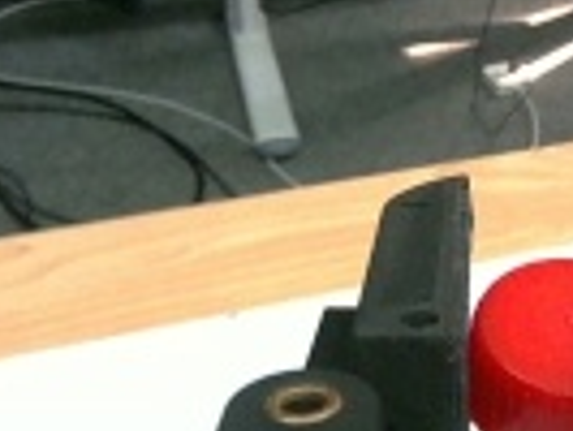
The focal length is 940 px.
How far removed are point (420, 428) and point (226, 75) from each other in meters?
1.667

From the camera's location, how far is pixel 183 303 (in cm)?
42.5

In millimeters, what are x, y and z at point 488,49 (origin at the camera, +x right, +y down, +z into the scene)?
(381, -311, 1721)

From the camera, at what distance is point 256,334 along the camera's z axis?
0.382 meters

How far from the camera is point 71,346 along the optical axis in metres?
0.385

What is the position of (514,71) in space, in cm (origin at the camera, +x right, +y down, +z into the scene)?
(41.6, -26.3, 166.4)

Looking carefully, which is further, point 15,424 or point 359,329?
point 15,424

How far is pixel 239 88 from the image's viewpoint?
1678 millimetres

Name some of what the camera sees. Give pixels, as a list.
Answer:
- red-capped clear tube (566, 364)

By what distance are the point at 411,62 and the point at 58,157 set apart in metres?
0.619

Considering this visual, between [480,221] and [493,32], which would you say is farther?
[493,32]

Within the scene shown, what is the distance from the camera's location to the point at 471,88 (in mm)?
1622

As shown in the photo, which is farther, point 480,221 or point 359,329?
point 480,221

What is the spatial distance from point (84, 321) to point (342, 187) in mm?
140

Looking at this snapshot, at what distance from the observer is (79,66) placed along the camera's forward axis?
1.758 meters

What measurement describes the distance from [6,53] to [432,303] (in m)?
1.818

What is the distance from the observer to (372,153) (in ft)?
4.925

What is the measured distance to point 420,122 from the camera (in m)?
1.556
